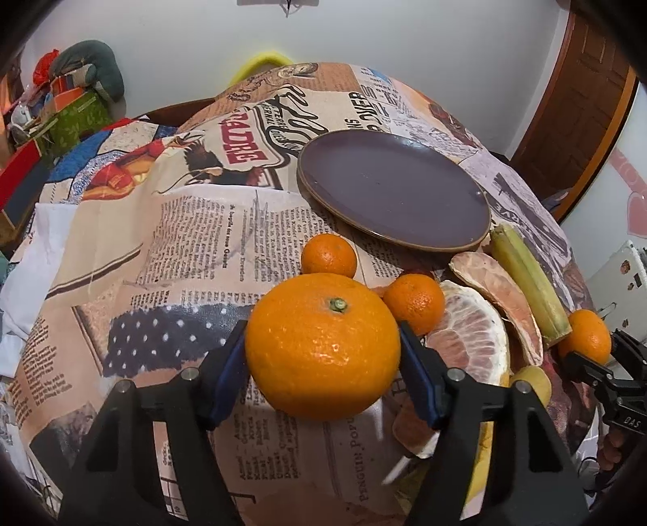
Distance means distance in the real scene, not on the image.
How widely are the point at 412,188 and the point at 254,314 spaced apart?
20.5 centimetres

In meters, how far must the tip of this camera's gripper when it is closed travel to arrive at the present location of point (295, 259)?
0.050

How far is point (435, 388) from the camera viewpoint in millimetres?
65

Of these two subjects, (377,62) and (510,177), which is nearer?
(510,177)

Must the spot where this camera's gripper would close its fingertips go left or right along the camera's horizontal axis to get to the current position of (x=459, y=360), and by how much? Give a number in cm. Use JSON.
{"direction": "right", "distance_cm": 6.9}

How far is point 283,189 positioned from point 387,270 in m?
0.106

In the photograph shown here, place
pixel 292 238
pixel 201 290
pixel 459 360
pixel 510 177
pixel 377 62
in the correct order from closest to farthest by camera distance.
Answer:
pixel 459 360, pixel 201 290, pixel 292 238, pixel 510 177, pixel 377 62

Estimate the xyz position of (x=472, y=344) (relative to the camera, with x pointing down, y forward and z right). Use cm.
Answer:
(4.4, 10.9, 7.8)

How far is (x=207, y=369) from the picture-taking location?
73mm

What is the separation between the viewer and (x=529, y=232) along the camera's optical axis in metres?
0.223

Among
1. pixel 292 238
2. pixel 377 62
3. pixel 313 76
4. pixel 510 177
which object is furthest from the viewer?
pixel 377 62

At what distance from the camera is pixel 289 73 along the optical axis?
438 millimetres

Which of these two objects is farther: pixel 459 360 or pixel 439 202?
pixel 439 202

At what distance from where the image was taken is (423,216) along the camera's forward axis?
207 millimetres

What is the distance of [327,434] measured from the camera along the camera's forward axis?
0.095 metres

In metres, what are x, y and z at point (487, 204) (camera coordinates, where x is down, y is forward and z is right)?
(-0.057, 0.209, 0.166)

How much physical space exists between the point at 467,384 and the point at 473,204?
20.9cm

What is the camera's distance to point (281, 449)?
86 millimetres

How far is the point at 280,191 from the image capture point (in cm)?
19.6

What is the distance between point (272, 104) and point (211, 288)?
314mm

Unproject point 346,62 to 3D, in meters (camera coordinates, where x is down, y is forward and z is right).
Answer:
(-1.115, 1.066, 0.125)

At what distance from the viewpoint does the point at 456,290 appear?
14.6cm

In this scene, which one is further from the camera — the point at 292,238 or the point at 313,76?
the point at 313,76

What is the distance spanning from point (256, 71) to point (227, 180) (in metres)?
1.282

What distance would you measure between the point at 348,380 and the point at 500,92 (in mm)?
2203

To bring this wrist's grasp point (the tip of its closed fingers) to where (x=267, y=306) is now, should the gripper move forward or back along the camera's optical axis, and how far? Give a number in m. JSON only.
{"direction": "back", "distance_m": 0.040}

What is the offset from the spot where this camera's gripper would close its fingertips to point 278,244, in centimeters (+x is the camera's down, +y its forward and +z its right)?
(-4.5, 3.4, -3.0)
